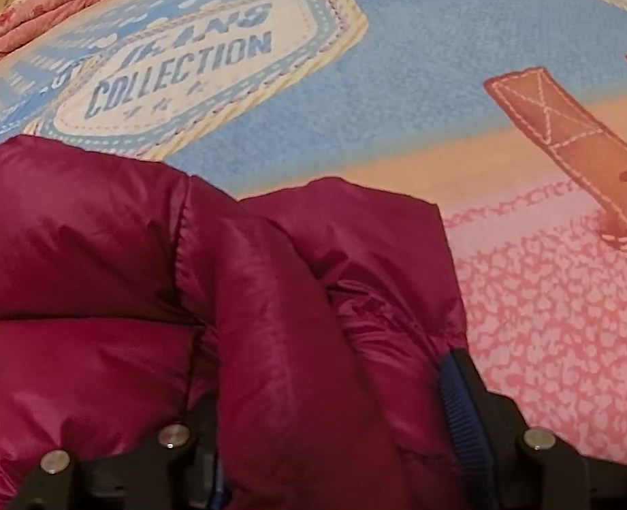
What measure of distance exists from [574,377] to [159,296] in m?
0.119

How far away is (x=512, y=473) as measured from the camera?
0.212 ft

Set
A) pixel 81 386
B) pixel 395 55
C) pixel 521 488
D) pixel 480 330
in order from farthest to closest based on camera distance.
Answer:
1. pixel 395 55
2. pixel 480 330
3. pixel 81 386
4. pixel 521 488

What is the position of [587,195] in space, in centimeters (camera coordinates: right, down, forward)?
(10.6, -2.4, 13.7)

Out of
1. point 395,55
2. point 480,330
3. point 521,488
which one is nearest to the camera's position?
point 521,488

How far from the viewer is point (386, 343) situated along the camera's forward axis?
0.104m

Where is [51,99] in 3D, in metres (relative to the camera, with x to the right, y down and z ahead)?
(-0.278, -0.159, 0.356)

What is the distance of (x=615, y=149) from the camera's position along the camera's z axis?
0.149 metres

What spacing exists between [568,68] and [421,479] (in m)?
0.237

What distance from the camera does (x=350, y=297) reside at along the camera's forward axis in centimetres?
11.2

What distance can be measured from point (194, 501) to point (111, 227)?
0.243 ft

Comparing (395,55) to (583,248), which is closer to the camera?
(583,248)

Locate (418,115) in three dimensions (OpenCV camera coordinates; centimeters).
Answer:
(5.0, -6.9, 19.4)

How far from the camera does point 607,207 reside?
0.131 meters

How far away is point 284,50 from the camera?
0.280 meters

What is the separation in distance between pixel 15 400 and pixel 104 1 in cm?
111.2

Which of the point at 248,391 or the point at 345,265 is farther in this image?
the point at 345,265

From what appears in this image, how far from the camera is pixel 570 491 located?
5.4 centimetres

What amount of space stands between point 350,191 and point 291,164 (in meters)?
0.069

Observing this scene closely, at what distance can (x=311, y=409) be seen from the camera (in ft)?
0.247

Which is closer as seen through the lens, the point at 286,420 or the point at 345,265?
the point at 286,420

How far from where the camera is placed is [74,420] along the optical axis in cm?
8.8

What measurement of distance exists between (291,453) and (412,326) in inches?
2.07
